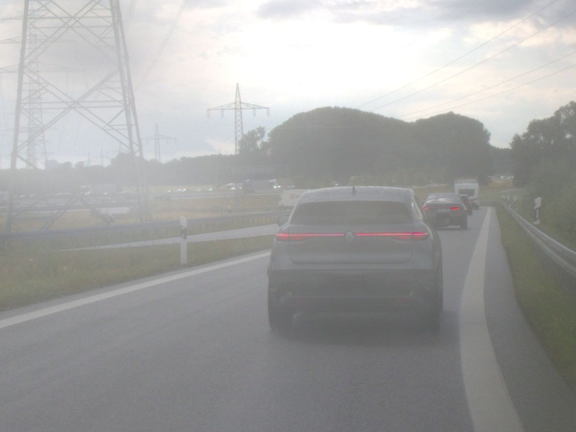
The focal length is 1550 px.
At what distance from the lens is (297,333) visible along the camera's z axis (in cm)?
1482

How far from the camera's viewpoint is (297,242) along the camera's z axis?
14.8m

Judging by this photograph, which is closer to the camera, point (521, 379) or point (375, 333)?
point (521, 379)

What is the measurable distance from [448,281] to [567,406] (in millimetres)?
4011

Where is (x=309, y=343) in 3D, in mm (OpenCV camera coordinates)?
(206, 1210, 14810)

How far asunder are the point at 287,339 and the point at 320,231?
107 centimetres

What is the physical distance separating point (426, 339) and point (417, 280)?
22.3 inches

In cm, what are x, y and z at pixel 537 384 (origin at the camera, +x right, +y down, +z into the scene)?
(189, 127, 1181)

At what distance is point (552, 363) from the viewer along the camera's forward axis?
13.2 metres

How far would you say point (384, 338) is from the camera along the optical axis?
14.8 metres

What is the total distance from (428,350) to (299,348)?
1.22 meters

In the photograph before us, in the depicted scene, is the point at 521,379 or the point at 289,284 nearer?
the point at 521,379

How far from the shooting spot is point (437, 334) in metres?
14.7

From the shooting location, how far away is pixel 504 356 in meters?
14.0

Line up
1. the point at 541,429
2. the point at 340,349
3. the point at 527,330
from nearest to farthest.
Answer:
the point at 541,429, the point at 340,349, the point at 527,330

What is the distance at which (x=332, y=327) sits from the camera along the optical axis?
48.6 feet

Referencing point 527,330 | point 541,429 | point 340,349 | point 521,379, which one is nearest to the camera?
point 541,429

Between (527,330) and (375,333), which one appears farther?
(527,330)

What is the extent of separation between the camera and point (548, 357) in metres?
13.9

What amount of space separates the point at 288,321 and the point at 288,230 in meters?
0.87

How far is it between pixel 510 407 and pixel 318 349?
427cm

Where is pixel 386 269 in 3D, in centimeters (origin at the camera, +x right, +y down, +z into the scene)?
(93, 51, 1475)

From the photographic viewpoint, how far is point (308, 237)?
48.6 feet
